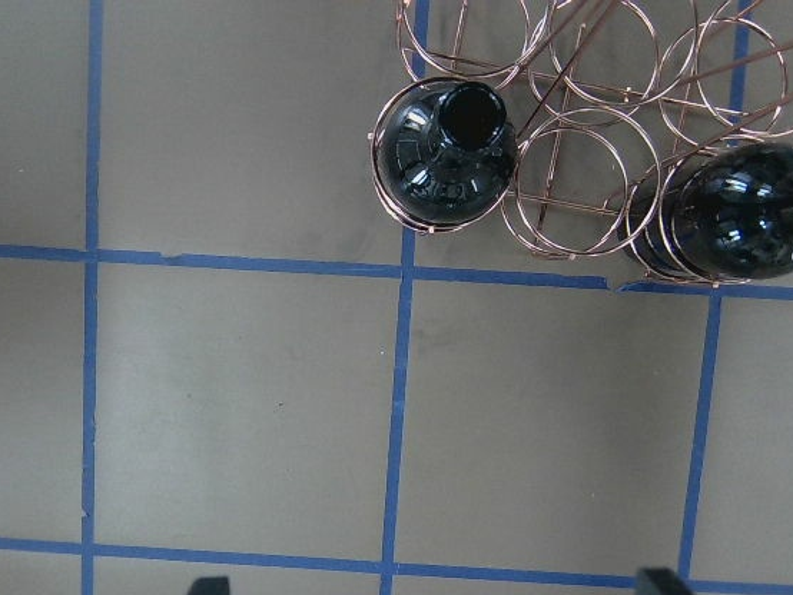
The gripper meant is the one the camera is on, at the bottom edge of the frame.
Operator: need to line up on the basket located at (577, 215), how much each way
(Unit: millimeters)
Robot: 137 right / 123 up
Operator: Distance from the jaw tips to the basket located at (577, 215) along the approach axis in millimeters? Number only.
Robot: 353
